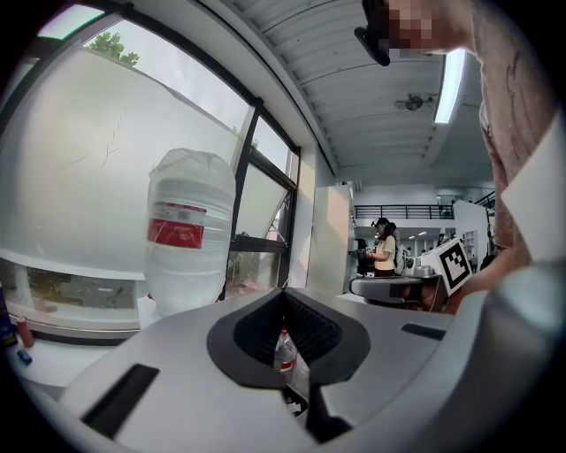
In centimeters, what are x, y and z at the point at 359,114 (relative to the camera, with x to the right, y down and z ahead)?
(104.7, -146.3, 135.5)

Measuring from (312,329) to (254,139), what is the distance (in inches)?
60.43

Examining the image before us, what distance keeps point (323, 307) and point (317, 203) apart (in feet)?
5.193

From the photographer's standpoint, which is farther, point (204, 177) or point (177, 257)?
point (204, 177)

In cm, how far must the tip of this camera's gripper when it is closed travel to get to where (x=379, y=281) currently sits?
14.4

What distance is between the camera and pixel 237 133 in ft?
3.398

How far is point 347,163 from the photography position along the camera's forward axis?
2.486 metres

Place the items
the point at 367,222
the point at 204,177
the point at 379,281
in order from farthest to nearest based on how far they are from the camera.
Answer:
the point at 367,222 → the point at 204,177 → the point at 379,281

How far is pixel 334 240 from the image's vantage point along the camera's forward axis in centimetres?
137.0

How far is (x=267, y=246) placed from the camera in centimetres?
131.1

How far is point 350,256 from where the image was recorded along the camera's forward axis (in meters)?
1.479

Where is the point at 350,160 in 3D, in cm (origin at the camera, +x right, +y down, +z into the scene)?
(138.4, -125.5, 237.7)

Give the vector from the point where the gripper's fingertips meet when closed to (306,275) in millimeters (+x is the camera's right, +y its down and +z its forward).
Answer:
(273, 556, 1350)

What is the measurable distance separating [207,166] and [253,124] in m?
1.111

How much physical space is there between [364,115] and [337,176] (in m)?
1.456

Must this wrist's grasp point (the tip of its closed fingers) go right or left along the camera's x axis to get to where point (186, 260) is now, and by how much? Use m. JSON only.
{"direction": "left", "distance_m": 0.229}

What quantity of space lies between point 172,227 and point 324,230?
55.45 inches

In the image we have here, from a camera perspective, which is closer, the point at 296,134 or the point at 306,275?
the point at 306,275

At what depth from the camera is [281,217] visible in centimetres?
173.3

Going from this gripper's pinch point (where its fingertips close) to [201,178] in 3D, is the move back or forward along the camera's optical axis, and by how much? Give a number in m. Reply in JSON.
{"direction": "forward", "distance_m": 0.176}

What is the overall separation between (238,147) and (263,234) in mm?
933

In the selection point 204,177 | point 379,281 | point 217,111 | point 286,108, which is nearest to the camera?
point 379,281

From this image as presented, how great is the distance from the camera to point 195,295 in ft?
0.898

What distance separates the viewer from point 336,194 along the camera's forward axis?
145.6 centimetres

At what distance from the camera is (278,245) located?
1458 millimetres

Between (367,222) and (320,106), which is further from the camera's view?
(367,222)

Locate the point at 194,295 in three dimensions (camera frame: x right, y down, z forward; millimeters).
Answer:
(-218, 180, 272)
